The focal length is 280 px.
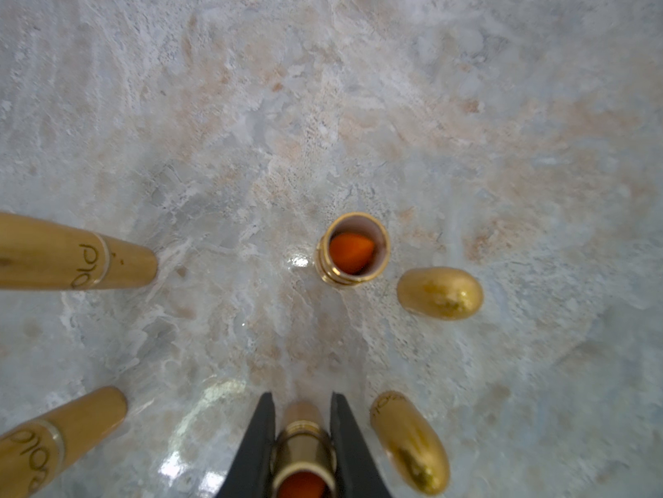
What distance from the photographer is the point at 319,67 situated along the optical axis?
0.458 ft

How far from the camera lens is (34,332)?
0.114 meters

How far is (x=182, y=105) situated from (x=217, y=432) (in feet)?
0.469

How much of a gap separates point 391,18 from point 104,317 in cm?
19.4

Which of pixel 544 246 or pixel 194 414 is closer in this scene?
pixel 194 414

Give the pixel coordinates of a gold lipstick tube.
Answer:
[301, 447]

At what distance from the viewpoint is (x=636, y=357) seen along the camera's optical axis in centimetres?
13.3

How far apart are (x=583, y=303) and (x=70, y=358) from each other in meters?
0.230

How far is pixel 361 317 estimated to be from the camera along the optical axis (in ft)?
0.414

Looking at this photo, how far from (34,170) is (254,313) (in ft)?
0.413

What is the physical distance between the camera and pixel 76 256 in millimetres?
76

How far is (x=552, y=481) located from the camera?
0.407 ft

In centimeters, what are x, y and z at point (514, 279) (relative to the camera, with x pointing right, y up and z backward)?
(8.1, -1.3, -13.3)

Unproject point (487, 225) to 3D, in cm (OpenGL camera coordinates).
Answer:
(7.1, 1.0, -13.6)

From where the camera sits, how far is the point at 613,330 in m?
0.134

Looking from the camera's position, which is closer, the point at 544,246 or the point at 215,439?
the point at 215,439

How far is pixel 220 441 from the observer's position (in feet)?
0.379
